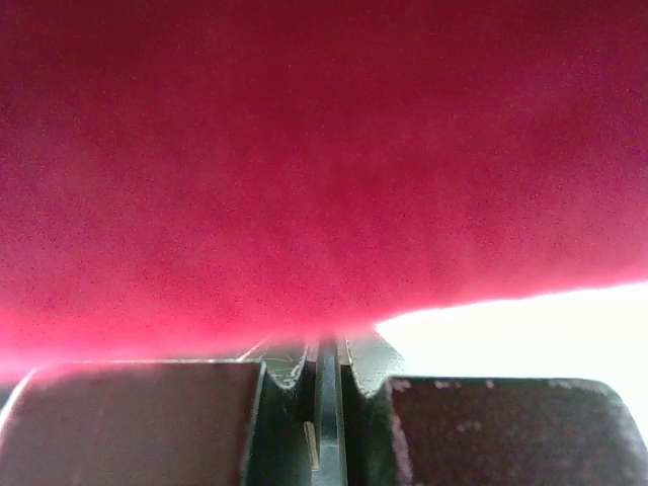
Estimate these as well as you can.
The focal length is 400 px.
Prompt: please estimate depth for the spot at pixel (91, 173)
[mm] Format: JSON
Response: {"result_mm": 114}

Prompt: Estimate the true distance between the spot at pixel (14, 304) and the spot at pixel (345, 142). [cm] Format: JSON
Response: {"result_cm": 11}

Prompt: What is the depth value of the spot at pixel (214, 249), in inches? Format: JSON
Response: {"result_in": 5}

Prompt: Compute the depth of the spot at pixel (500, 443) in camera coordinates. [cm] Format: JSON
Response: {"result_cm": 3}

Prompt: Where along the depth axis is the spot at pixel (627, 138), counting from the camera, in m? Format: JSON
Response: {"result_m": 0.11}

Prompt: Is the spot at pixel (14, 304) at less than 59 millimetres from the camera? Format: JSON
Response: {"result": false}

